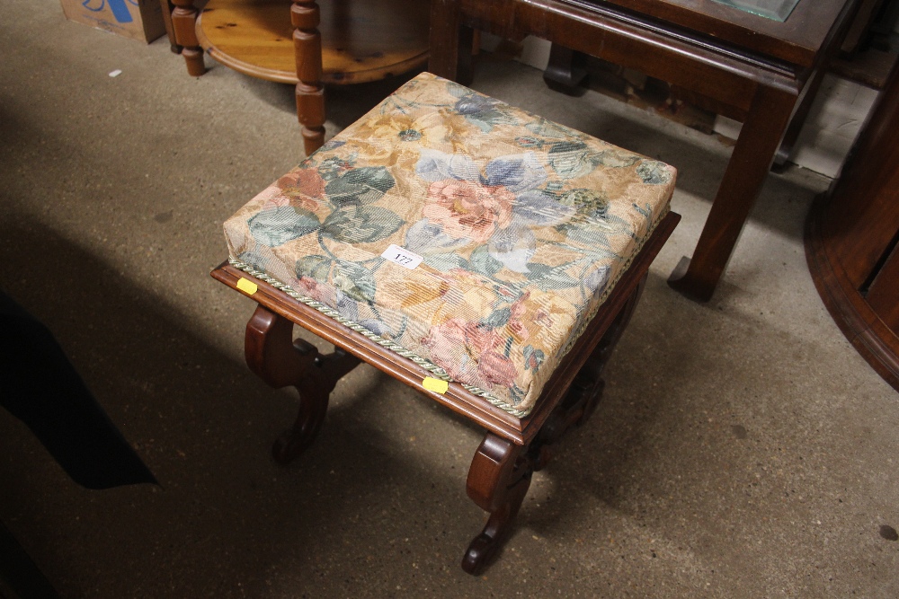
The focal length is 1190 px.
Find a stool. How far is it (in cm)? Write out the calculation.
Pixel: (453, 274)
Edges: (212, 274), (647, 270)
Apparent span = √((647 - 212)² + (274 - 270)²) = 435 px
Physical span ≈ 46.0 cm
Distance from the camera = focal length × physical span / apparent span = 1190 × 46.0 / 435 = 125.8 cm
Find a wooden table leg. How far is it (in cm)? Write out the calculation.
Pixel: (736, 191)
Edges: (689, 297), (783, 87)
Apparent span = √((783 - 689)² + (297 - 87)²) = 230 px
Physical span ≈ 30.1 cm
Distance from the camera = focal length × physical span / apparent span = 1190 × 30.1 / 230 = 155.7 cm
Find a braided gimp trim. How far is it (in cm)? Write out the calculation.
Pixel: (374, 338)
Edges: (228, 257), (522, 416)
Apparent span = √((522 - 228)² + (416 - 257)²) = 334 px
Physical span ≈ 34.2 cm
Distance from the camera = focal length × physical span / apparent span = 1190 × 34.2 / 334 = 121.9 cm
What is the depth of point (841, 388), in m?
1.62
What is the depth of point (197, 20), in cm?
198.1
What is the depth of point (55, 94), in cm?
205.7
